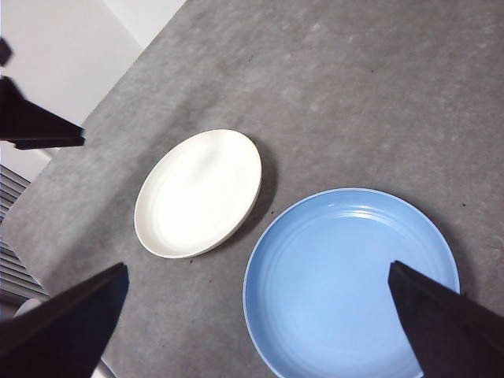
Report the distance the white plate at (198, 193) lies ahead of the fingertips along the gripper's heading.
Answer: Close to 36 cm.
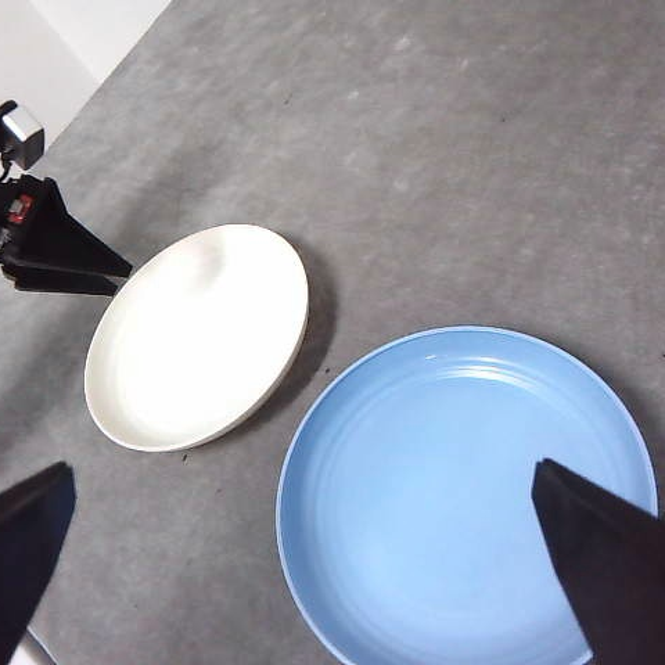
Report the distance the blue plate at (413, 554) lies ahead of the fingertips along the gripper's heading.
Answer: Close to 17 cm.
